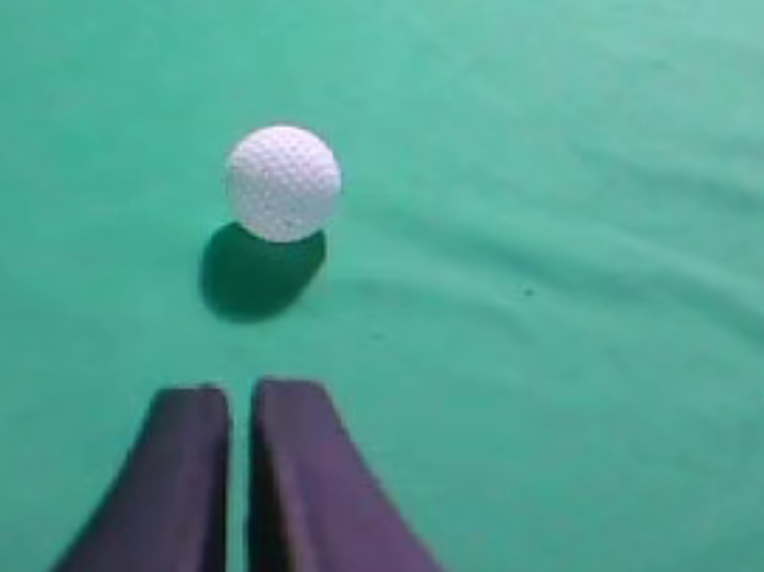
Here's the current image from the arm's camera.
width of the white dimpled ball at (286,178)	3.6 cm
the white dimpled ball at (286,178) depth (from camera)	44.6 cm
